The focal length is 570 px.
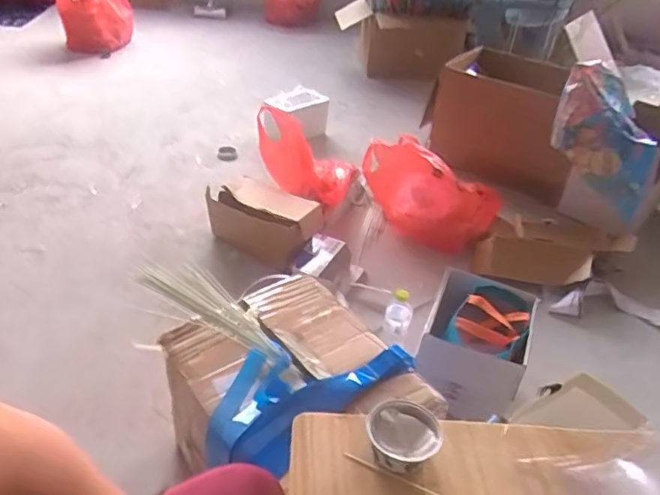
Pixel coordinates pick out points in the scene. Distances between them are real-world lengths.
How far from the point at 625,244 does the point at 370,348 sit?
121.7cm

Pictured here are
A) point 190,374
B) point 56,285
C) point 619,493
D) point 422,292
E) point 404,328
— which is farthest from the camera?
point 422,292

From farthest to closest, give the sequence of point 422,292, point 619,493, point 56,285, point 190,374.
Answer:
point 422,292 > point 56,285 > point 190,374 > point 619,493

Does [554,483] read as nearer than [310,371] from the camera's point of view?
Yes

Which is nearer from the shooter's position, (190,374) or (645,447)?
(645,447)

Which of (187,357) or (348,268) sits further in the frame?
(348,268)

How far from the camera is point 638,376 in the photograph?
5.059ft

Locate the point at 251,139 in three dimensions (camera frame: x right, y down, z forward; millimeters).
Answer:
(-353, -485, 2556)

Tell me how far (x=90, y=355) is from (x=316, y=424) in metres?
1.062

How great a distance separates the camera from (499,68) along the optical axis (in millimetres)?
2200

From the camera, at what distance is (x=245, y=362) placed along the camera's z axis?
1.001m

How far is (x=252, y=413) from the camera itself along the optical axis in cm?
94.1

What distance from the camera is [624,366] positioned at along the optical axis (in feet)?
5.087

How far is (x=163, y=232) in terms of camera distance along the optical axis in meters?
1.902

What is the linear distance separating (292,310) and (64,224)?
125.8 cm

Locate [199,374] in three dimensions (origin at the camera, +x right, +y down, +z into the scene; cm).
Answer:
(-23.3, 22.7, 101.1)

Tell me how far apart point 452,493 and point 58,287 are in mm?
1473

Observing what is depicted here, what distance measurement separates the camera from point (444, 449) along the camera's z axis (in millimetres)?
661

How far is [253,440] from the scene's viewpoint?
91.1 cm

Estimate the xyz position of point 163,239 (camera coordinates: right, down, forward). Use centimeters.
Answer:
(-55.4, -2.6, 188.1)

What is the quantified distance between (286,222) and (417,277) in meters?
0.524

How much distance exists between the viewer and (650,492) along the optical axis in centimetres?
63.7

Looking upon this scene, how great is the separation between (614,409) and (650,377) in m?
0.491
